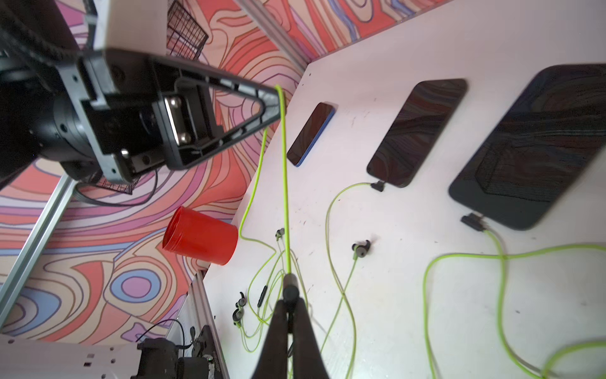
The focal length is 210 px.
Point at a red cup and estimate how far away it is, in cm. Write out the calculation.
Position in the image: (200, 237)
Edges: (167, 226), (235, 247)
Size in the image = sqrt((235 - 167)^2 + (247 - 226)^2) = 71 px
Actual size: about 18.1 cm
Depth = focal length * actual size / size in the image = 210 * 18.1 / 71 = 53.5 cm
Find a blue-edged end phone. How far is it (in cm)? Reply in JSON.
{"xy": [323, 113], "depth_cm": 48.3}
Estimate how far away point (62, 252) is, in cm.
51.0
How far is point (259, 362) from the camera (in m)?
0.062
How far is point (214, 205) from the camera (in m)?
0.670
